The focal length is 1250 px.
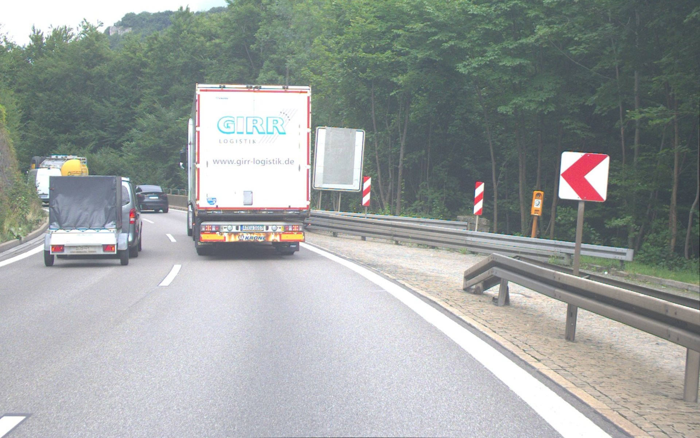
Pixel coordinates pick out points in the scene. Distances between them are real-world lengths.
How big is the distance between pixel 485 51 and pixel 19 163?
18.9 metres

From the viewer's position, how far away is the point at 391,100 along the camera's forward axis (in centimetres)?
6037

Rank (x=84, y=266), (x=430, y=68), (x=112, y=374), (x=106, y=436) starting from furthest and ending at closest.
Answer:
(x=430, y=68) > (x=84, y=266) > (x=112, y=374) > (x=106, y=436)

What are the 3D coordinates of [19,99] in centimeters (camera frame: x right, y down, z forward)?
(-1644, -572, 6262)

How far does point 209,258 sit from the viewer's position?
27.9m

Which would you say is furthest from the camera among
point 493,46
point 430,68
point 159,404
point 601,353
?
point 430,68

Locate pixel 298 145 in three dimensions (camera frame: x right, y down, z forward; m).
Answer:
(-1.07, -1.49, 27.07)

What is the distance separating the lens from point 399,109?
55216mm

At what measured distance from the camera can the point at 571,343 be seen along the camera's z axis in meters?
13.1

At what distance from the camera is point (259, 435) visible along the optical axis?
7928mm

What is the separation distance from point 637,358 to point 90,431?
645 cm

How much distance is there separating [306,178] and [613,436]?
63.8 ft

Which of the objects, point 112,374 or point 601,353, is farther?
point 601,353

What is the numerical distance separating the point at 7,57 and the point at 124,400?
60087mm

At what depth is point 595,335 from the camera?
14.8m

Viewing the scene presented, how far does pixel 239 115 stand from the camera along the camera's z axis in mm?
26919

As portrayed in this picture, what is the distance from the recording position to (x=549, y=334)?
1378cm

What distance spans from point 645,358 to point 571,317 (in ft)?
14.4

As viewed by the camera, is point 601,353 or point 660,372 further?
point 601,353

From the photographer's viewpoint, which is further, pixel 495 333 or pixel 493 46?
pixel 493 46

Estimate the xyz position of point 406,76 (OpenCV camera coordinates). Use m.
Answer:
(2.78, -6.47, 59.01)

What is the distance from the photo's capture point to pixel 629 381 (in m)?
10.5

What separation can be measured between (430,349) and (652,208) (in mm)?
35897
